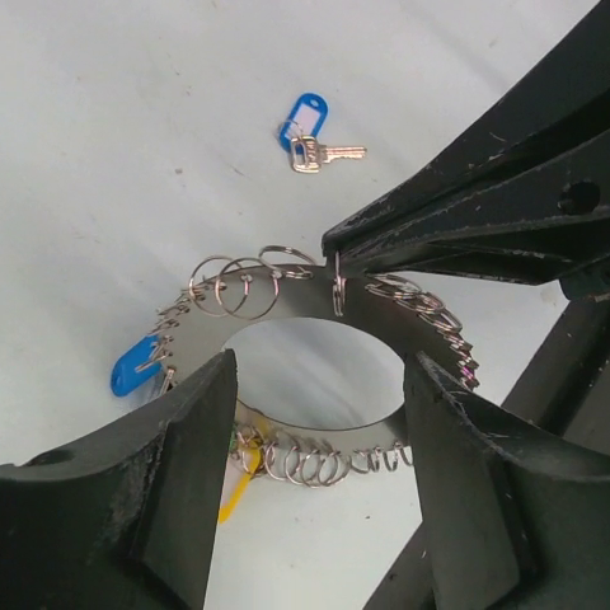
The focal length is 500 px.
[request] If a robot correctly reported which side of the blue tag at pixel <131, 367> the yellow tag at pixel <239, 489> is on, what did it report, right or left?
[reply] Right.
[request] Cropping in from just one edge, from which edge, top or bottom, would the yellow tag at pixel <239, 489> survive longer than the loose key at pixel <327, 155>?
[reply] Top.
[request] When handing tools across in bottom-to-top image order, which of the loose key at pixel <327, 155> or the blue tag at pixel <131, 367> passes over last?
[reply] The loose key.
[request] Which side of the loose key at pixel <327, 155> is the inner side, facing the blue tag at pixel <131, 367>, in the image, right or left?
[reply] Left.
